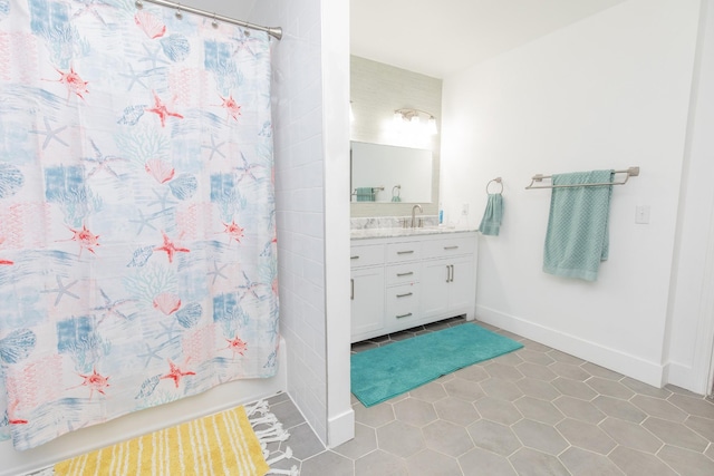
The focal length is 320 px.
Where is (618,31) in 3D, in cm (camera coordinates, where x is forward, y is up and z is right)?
(203, 133, 169)

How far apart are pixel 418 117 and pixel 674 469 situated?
293cm

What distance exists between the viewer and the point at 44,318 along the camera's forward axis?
126cm

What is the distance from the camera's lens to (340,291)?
4.66 ft

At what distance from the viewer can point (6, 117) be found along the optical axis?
1.16m

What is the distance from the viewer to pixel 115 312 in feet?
4.51

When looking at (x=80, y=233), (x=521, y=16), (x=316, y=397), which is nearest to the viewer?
(x=80, y=233)

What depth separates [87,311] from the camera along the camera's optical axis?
52.4 inches

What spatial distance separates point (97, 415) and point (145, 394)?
18 centimetres

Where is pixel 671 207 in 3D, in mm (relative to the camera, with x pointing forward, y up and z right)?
(1850, 177, 1844)

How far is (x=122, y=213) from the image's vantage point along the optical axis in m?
1.36

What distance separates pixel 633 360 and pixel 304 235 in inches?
88.3

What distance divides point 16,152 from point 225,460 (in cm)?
148

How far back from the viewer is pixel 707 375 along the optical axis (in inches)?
71.8

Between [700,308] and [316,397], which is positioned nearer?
[316,397]

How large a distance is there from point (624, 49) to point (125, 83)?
9.23ft

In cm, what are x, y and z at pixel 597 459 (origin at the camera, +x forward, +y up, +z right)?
(137, -97, 105)

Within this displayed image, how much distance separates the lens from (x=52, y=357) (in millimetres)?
1284

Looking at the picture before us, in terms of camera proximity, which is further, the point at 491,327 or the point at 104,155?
the point at 491,327

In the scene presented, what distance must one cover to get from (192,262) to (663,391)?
2.76 metres

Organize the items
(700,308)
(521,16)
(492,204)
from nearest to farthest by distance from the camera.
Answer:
(700,308) < (521,16) < (492,204)

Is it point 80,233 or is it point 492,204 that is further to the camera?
point 492,204

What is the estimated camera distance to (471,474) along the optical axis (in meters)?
1.31
